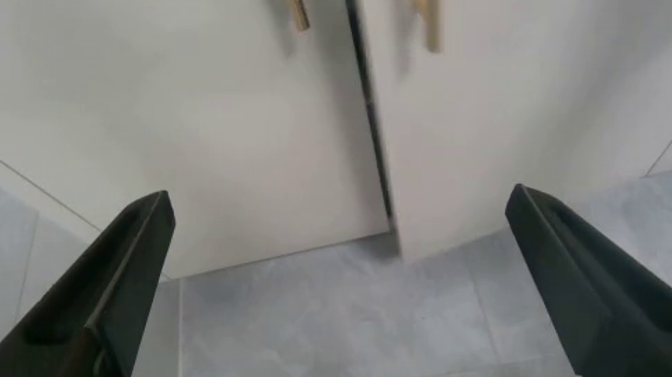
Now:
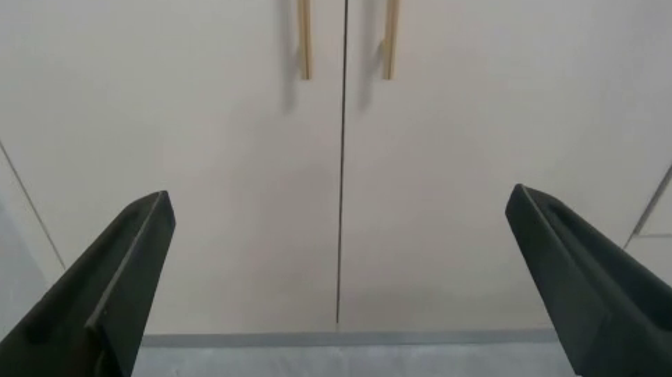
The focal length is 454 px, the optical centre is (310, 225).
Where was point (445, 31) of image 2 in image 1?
out of view
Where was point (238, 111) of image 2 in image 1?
[236, 69]
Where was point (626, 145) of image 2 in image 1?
out of view
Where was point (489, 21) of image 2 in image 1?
out of view
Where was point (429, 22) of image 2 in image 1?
out of view
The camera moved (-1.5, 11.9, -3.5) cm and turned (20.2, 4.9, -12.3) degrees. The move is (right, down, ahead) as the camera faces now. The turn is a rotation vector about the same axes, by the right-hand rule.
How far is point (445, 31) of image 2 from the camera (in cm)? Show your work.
Match in image 1: out of view, so can't triangulate
Depth by eye ≈ 45.2 cm
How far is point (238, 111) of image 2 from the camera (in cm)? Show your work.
Match in image 1: (236, 69)
Lens distortion: small
With the camera's turn undone = (236, 69) rotated by (-20.2, -4.9, 12.3) degrees = (218, 217)
Parallax in y = 217 - 111 = 106 px
Pixels from centre = 217 - 225 = -8 px
Depth = (focal length × move down - pixels from centre × move ahead) / parallax = (454 × 11.9 - (-8) × (-3.5)) / 106 = (5402.6 - 28) / 106 = 5374.6 / 106 = 50.7 cm
